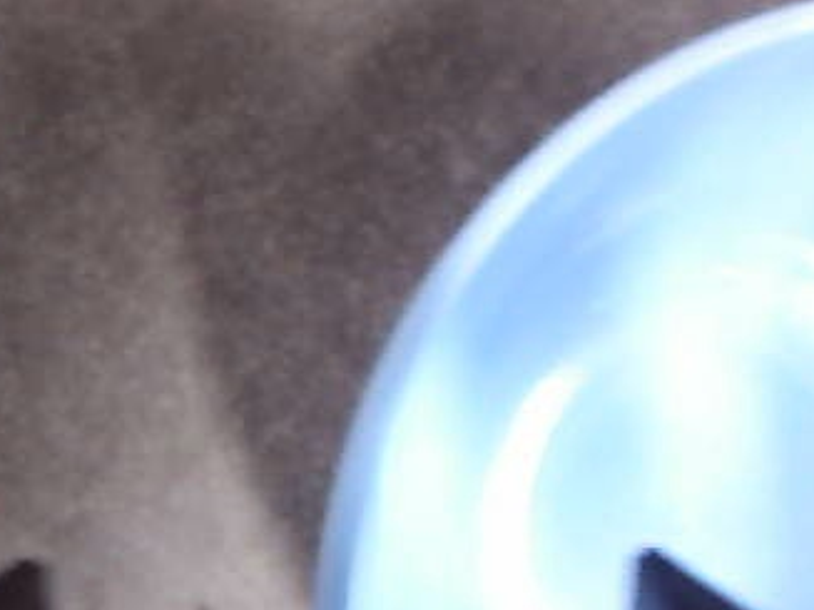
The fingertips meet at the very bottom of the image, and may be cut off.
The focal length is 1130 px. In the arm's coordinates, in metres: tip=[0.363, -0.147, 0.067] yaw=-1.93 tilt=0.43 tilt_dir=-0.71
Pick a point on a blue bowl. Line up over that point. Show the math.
Blue bowl: pixel (775, 327)
Where the gripper would land: (351, 586)
Error right in the image ≈ 0.068 m
Error up in the image ≈ 0.029 m
Image right, in the arm's axes = (cos(yaw), sin(yaw)) = (cos(-1.93), sin(-1.93)) = (-0.352, -0.936)
Image up, in the arm's axes = (-sin(yaw), cos(yaw)) = (0.936, -0.352)
Move = error right × image right + error up × image up = 0.068 × (-0.352, -0.936) + 0.029 × (0.936, -0.352) = (0.003, -0.074) m
Target = tip + move = (0.363, -0.147) + (0.003, -0.074) = (0.366, -0.221) m
Length of the move = √(0.003² + (-0.074)²) = 0.074 m
Already lined up (within 0.02 m)? 0.074 ≥ 0.02, so no
